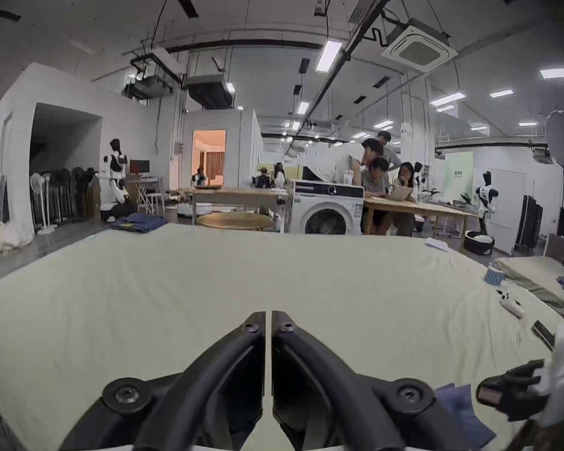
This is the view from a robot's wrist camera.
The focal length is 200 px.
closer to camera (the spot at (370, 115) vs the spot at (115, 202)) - the spot at (115, 202)
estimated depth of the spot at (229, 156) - 5.97 meters
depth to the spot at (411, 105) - 5.11 meters
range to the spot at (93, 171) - 2.63 meters
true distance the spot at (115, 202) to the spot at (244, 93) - 7.14 meters
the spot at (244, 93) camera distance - 7.34 meters
